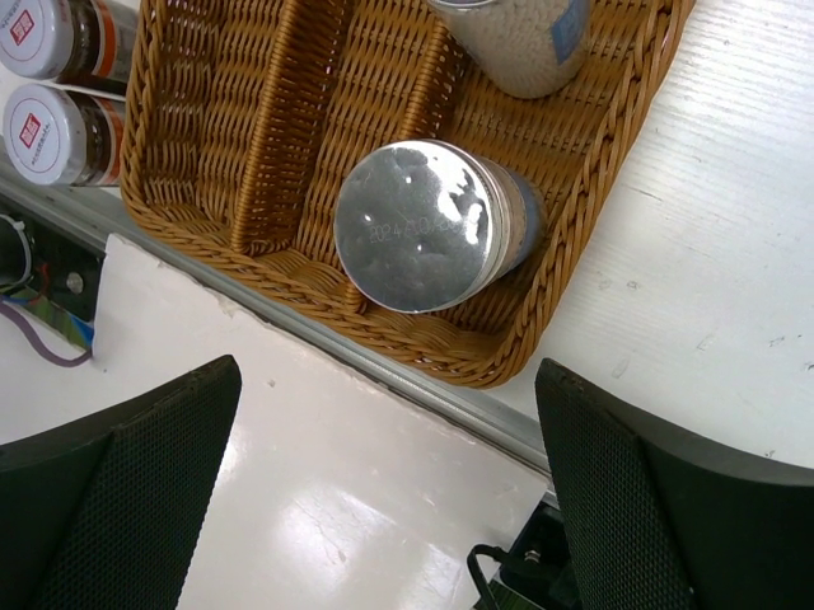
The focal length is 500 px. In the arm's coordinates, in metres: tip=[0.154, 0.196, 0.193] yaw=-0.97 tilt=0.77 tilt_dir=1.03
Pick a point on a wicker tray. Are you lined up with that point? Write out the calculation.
Wicker tray: pixel (233, 132)
Going straight down, the gripper lands at: (503, 288)
Gap right in the image ≈ -0.200 m
Gap up in the image ≈ 0.102 m
Image right, in the arm's axes = (cos(yaw), sin(yaw)) = (cos(-0.97), sin(-0.97)) = (0.565, -0.825)
Image up, in the arm's axes = (-sin(yaw), cos(yaw)) = (0.825, 0.565)
Move = gap right * image right + gap up * image up = -0.200 * (0.565, -0.825) + 0.102 * (0.825, 0.565) = (-0.029, 0.223) m
Target = tip + move = (0.154, 0.196) + (-0.029, 0.223) = (0.125, 0.419) m
Length of the move = sqrt((-0.029)^2 + 0.223^2) = 0.225 m
Lined up (within 0.02 m)? 0.225 >= 0.02, so no
